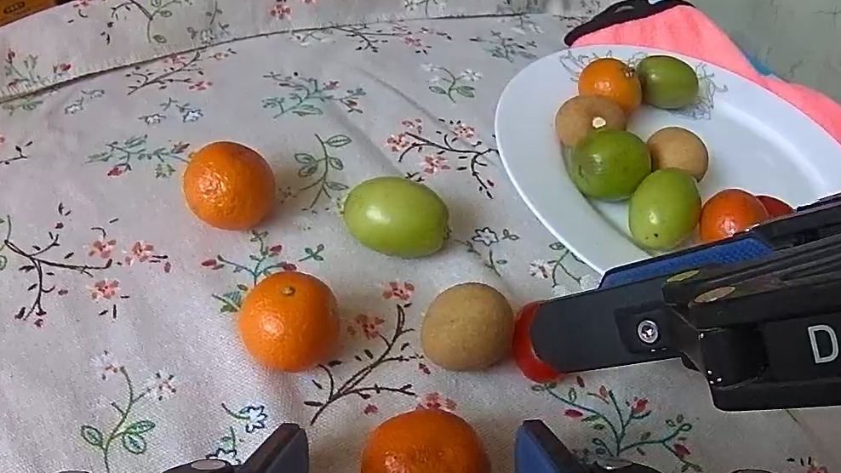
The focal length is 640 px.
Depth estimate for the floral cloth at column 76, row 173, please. 234 millimetres
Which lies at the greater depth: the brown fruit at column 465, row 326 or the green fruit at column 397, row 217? The green fruit
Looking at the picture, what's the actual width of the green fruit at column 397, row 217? 37 millimetres
